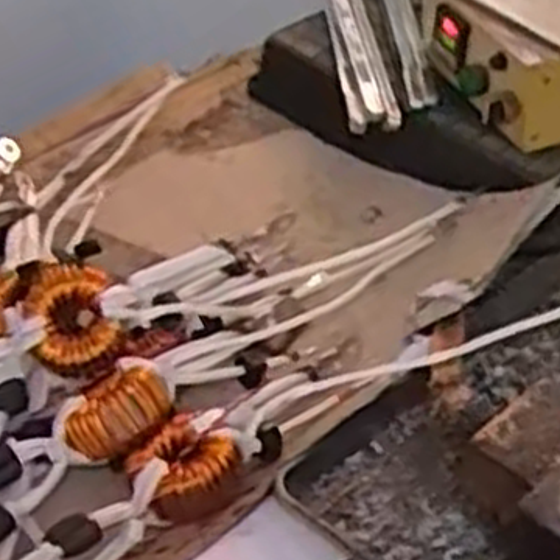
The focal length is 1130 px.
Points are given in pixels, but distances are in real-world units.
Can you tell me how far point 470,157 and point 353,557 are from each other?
0.44 metres

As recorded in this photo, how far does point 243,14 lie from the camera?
1.74 meters

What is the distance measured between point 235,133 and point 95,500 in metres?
0.51

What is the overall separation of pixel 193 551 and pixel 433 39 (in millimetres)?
580

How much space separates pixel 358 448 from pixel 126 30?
1.06m

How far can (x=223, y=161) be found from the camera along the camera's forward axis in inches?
44.00

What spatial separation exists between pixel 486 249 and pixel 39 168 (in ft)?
1.41

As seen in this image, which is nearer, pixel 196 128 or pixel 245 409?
pixel 245 409

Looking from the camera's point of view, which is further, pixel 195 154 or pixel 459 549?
pixel 195 154

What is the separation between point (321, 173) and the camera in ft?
3.54

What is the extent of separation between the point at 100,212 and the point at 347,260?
0.776 feet

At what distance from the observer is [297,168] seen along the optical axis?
42.96 inches

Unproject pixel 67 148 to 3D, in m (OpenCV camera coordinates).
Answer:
(-0.208, -0.128, 1.113)

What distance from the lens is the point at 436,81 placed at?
1.11 metres

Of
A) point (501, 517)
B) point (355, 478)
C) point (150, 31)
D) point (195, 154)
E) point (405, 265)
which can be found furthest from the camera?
point (150, 31)

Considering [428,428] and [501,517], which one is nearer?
[501,517]

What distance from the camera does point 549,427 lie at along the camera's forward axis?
734 mm

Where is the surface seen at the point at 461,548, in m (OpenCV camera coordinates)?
(0.120, 0.178, 0.747)

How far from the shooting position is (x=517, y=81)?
1.01 metres

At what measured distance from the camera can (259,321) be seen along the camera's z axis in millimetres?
888

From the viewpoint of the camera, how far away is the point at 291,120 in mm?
1199

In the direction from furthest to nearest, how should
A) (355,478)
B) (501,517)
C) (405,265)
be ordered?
1. (405,265)
2. (355,478)
3. (501,517)

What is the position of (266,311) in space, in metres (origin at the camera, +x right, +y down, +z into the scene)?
(-0.011, 0.026, 0.919)
